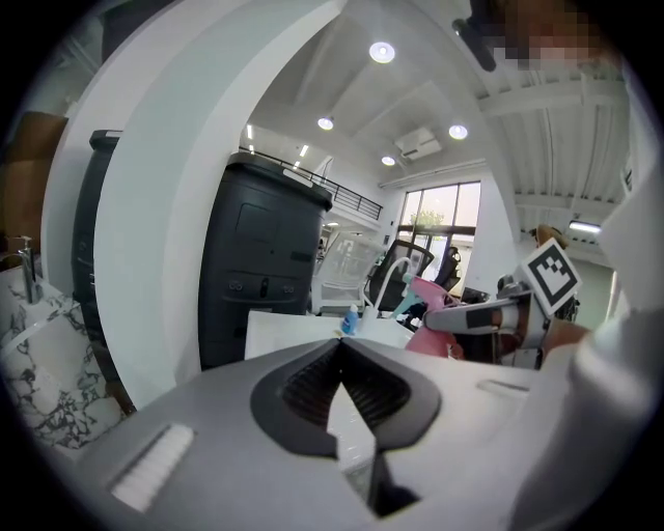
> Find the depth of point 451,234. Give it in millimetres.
It's roughly 4538 mm from the lens.
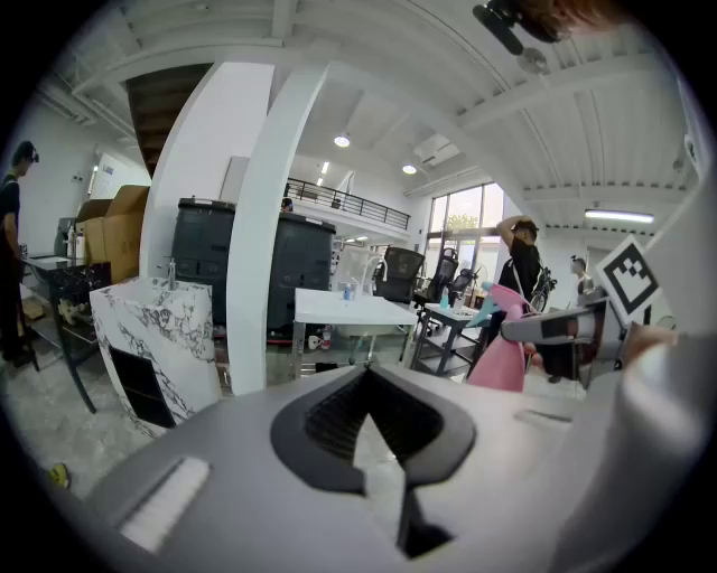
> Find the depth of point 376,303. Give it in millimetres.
It's roughly 1188 mm from the lens.
